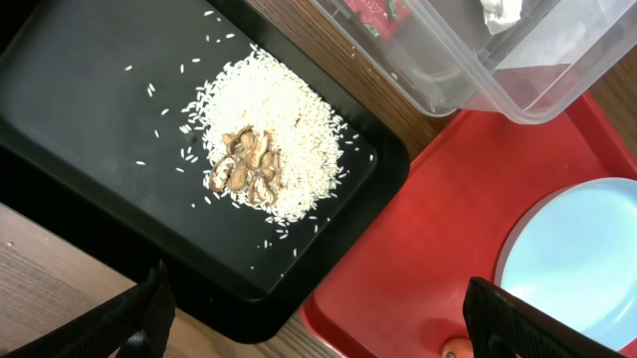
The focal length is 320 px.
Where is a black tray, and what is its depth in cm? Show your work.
Position in the image: (90, 89)
Edge pixels: (113, 266), (261, 18)
Size in the image = sqrt((261 - 113)**2 + (266 - 18)**2) = 289 px
Real size ~ 18.8 cm
Distance from the camera = focal length * real size / size in the image = 320 * 18.8 / 289 = 20.8 cm
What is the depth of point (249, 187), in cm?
23.6
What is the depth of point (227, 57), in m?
0.227
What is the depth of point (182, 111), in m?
0.230
